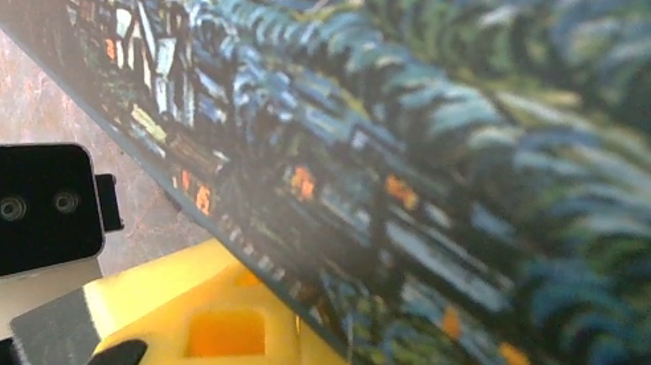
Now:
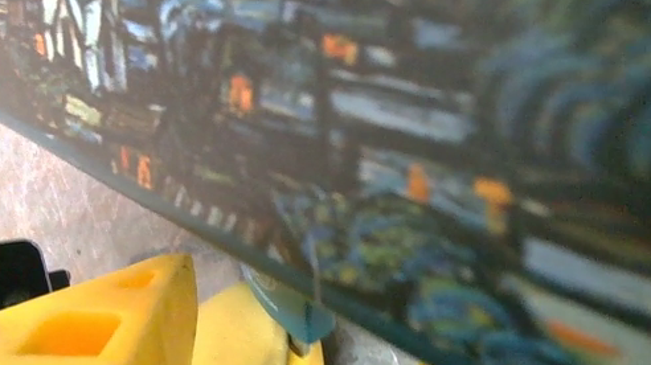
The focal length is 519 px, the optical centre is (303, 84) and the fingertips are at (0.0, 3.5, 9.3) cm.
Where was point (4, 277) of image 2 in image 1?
[56, 176]
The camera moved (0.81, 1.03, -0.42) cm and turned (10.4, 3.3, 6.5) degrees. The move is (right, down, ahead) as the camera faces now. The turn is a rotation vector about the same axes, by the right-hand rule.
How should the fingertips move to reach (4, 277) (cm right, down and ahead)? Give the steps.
Match in image 1: (56, 176)
Lens distortion: small
With the camera's turn undone = (56, 176) rotated by (-10.4, -3.3, -6.5) degrees = (22, 314)
Shift in y = 314 - 277 = 37 px
Pixels from centre = 314 - 84 = 230 px
Depth = (focal length · move down - pixels from centre · move ahead) / shift = (519 · 1.03 - 230 · (-0.42)) / 37 = (534.57 - (-96.6)) / 37 = 631.17 / 37 = 17.1 cm
Right of the camera ≈ -10.0 cm
Down from the camera ≈ 6.4 cm
Offset = (right, down, depth) - fingertips = (-10.0, 6.4, 17.1) - (0.0, 3.5, 9.3) = (-10.0, 2.9, 7.8) cm
Between the fingers? no
